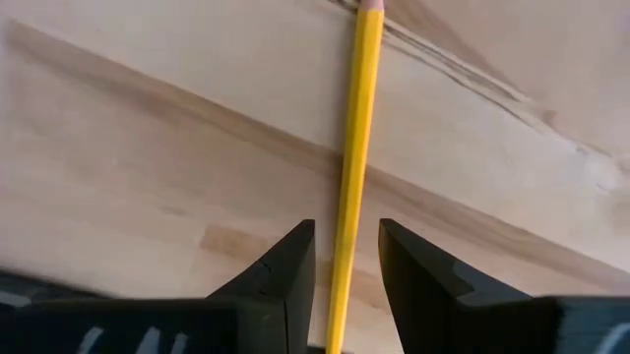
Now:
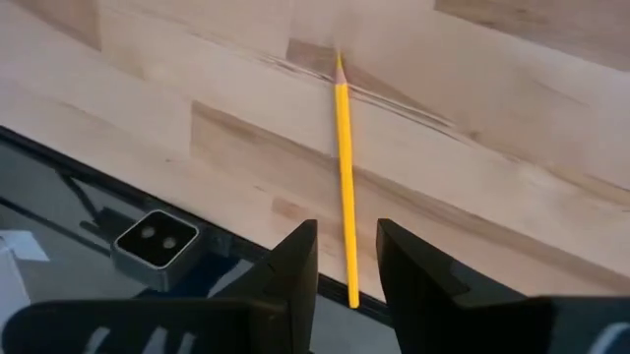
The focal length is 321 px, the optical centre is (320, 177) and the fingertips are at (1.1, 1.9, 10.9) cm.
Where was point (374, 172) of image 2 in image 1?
[393, 174]
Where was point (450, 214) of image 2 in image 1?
[495, 233]
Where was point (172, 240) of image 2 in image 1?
out of view
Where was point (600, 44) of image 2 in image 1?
out of view
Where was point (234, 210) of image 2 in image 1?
[122, 255]
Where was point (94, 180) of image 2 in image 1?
out of view
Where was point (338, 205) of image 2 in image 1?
[326, 229]
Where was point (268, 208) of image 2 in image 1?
[195, 245]
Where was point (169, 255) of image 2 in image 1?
out of view
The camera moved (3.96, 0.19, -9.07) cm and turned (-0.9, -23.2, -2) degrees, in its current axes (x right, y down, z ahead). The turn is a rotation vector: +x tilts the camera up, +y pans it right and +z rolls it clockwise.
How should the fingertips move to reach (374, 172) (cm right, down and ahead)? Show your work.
In image 1: (393, 174)
Lens distortion: small
Corrected for the turn = (393, 174) rotated by (0.9, 23.2, 2) degrees = (554, 173)
Shift in x = 554 - 374 = 180 px
Pixels from centre = 554 - 320 = 234 px
Depth = (focal length * move right - pixels from centre * move ahead) / shift = (321 * 3.96 - 234 * (-9.07)) / 180 = (1271.16 - (-2122.38)) / 180 = 3393.54 / 180 = 18.9 cm
Right of the camera = (x - centre x) * depth / focal length = (374 - 320) * 18.9 / 321 = 3.2 cm
Down from the camera = (y - centre y) * depth / focal length = (172 - 177) * 18.9 / 321 = -0.3 cm
From the fingertips = (right, down, depth) - fingertips = (3.2, -0.3, 18.9) - (1.1, 1.9, 10.9) = (2.1, -2.2, 8.0) cm
Is that point where the fingertips would close? no
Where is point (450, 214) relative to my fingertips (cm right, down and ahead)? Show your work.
In image 1: (495, 233)
Lens distortion: small
Corrected for the turn = (495, 233) rotated by (0.9, 23.2, 2) degrees = (723, 261)
Shift in x = 723 - 450 = 273 px
Pixels from centre = 723 - 320 = 403 px
Depth = (focal length * move right - pixels from centre * move ahead) / shift = (321 * 3.96 - 403 * (-9.07)) / 273 = (1271.16 - (-3655.21)) / 273 = 4926.37 / 273 = 18.0 cm
Right of the camera = (x - centre x) * depth / focal length = (450 - 320) * 18.0 / 321 = 7.3 cm
Down from the camera = (y - centre y) * depth / focal length = (214 - 177) * 18.0 / 321 = 2.1 cm
From the fingertips = (right, down, depth) - fingertips = (7.3, 2.1, 18.0) - (1.1, 1.9, 10.9) = (6.2, 0.2, 7.1) cm
Is that point where the fingertips would close? no
